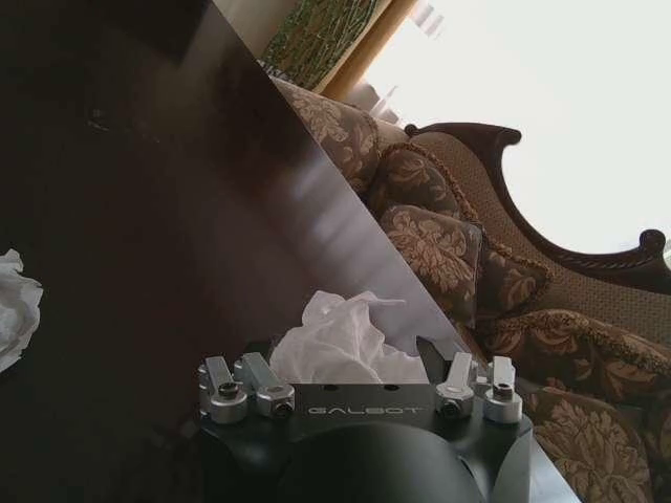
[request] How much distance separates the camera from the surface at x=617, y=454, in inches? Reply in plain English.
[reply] From the viewpoint of this photo, the surface at x=617, y=454 is 37.2 inches away.
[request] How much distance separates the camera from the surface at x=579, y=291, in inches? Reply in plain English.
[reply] From the viewpoint of this photo, the surface at x=579, y=291 is 50.5 inches away.
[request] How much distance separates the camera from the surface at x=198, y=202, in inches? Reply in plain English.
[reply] From the viewpoint of this photo, the surface at x=198, y=202 is 10.3 inches away.
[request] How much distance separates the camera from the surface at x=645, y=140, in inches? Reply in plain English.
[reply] From the viewpoint of this photo, the surface at x=645, y=140 is 63.5 inches away.
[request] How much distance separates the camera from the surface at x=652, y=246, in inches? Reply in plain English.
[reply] From the viewpoint of this photo, the surface at x=652, y=246 is 48.5 inches away.
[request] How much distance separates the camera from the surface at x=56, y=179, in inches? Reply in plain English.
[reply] From the viewpoint of this photo, the surface at x=56, y=179 is 8.1 inches away.
